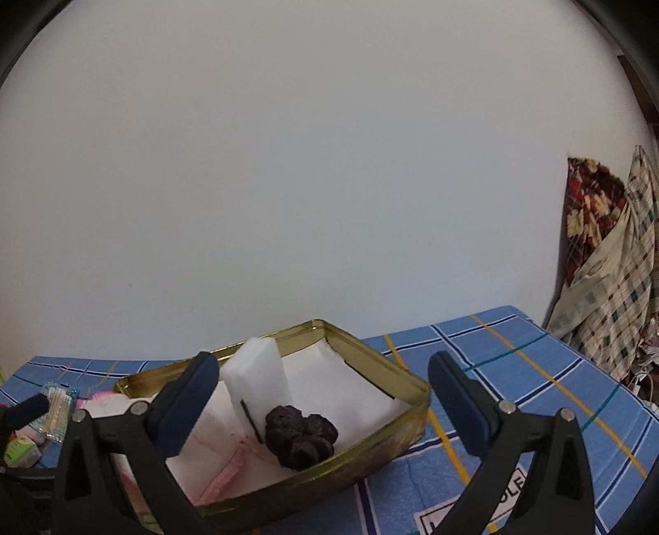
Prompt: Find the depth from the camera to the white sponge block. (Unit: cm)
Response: About 18.0 cm.

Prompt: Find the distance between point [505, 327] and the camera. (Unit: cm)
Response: About 30.4 cm.

